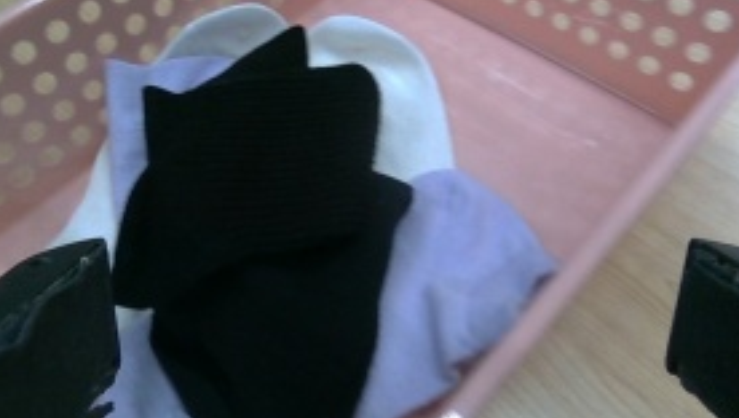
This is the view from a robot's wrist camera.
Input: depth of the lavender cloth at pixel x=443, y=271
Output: 8.7 in.
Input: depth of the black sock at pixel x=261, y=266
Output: 7.7 in.
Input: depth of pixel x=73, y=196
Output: 10.1 in.
